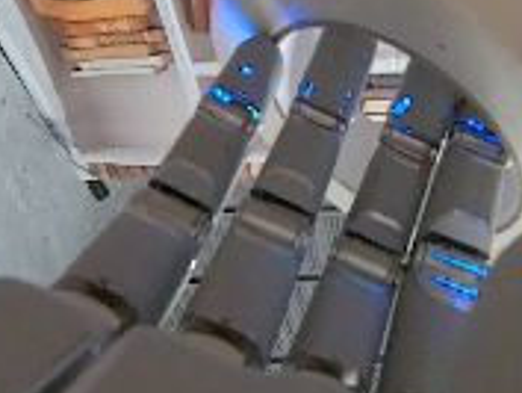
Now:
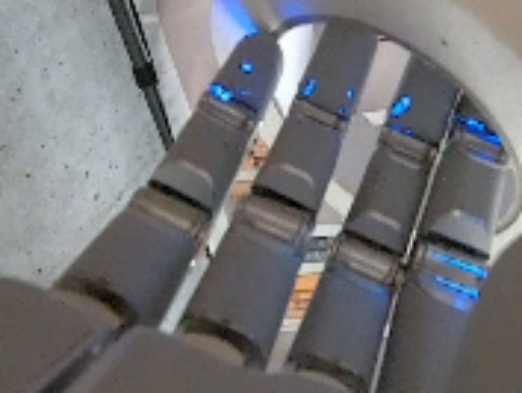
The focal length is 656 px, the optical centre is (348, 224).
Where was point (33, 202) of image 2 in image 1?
out of view
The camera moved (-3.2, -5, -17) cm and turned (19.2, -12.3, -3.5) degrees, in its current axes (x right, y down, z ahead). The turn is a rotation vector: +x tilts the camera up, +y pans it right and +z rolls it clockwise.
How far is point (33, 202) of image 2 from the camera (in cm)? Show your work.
Match in image 1: out of view, so can't triangulate
Estimated depth ≈ 78.4 cm
